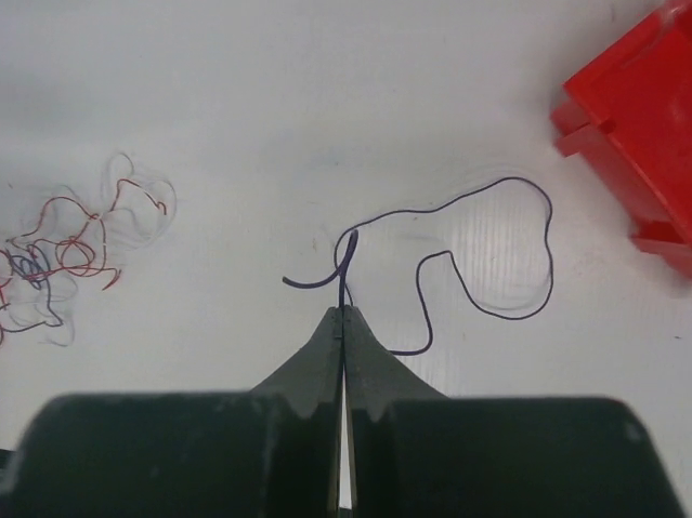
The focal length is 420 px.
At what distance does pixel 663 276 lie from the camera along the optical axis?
12.11 inches

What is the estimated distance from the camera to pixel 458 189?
0.33m

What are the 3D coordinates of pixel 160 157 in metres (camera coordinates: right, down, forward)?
(-0.163, -0.089, 0.370)

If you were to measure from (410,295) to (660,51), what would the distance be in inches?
9.63

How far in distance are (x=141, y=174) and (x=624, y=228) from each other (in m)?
0.40

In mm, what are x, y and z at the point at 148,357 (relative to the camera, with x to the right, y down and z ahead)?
(-184, 92, 390)

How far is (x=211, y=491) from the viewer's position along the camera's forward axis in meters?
0.03

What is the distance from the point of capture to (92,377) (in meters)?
0.40

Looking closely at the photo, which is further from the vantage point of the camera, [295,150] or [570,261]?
[295,150]

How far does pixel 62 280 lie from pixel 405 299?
12.75 inches

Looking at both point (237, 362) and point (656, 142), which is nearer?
point (656, 142)

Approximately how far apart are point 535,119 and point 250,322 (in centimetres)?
28.1

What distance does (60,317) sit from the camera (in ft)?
1.32

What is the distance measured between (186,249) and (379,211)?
0.17 m

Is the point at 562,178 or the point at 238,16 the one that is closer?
the point at 562,178

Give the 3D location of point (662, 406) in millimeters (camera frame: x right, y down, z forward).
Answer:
(240, 112, 315)

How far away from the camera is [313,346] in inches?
4.11

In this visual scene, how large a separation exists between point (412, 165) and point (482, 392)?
0.19 metres

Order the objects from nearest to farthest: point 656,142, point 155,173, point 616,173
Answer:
point 616,173 → point 656,142 → point 155,173

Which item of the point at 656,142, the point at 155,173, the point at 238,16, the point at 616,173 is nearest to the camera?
the point at 616,173

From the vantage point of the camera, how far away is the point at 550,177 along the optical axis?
1.036 feet

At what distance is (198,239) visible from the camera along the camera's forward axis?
1.217 ft

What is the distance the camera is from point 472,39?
317mm
